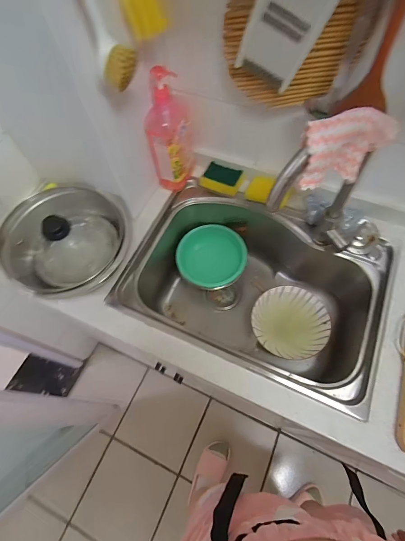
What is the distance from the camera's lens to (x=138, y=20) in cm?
47.3

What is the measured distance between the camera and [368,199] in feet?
2.38

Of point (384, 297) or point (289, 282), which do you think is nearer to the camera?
point (384, 297)

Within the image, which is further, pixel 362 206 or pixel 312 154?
pixel 362 206

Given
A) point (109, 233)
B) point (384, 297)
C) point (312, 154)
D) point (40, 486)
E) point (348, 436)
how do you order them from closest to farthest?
point (312, 154)
point (348, 436)
point (384, 297)
point (109, 233)
point (40, 486)

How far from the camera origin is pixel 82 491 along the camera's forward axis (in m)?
1.14

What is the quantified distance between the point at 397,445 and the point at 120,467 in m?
1.05

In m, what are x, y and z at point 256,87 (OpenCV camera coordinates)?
(0.106, -0.356, 0.571)

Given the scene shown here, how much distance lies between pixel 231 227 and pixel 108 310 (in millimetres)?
430

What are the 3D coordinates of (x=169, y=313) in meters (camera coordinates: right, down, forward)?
(-0.100, 0.128, 0.881)

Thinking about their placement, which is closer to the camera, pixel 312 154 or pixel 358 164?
pixel 312 154

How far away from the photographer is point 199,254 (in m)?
0.90

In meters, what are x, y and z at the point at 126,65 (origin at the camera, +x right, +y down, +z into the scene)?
(-0.113, -0.305, 0.438)

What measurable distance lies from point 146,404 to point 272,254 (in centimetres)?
84.6

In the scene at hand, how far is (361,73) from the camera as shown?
0.45 metres

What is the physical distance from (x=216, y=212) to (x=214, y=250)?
0.12 metres

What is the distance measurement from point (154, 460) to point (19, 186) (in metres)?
1.09

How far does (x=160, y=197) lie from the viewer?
2.707 feet

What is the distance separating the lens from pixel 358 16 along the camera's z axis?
0.41 metres

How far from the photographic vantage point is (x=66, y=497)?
1.12 m

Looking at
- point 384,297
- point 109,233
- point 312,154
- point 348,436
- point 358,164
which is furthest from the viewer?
point 109,233

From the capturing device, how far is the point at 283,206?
2.397ft

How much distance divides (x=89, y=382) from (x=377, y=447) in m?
1.13
